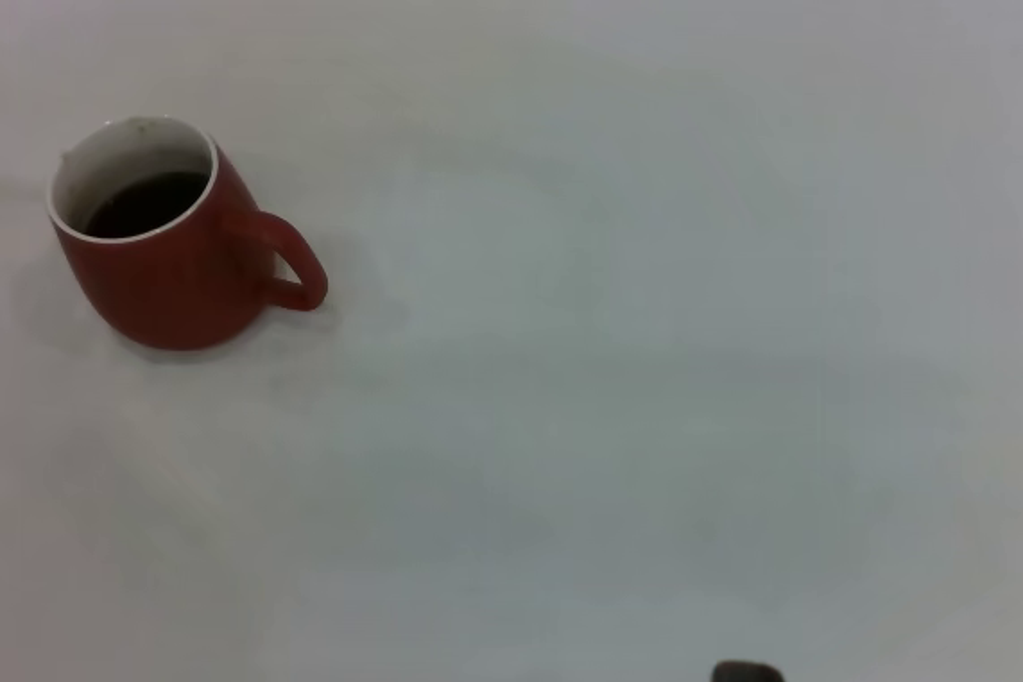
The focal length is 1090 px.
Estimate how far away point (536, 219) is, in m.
0.610
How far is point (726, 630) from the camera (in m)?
0.491
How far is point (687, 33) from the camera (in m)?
0.683
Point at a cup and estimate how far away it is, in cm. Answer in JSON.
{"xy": [171, 267], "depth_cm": 51.4}
